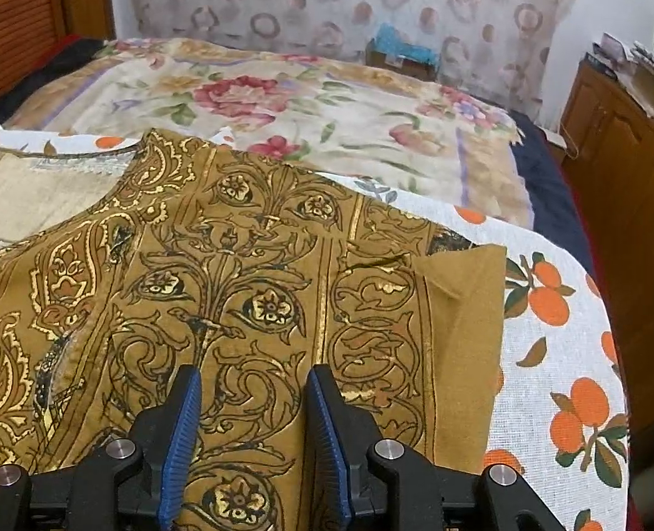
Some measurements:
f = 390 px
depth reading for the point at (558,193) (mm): 815
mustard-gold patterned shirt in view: Yes.
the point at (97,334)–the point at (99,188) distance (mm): 95
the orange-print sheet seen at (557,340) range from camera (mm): 159
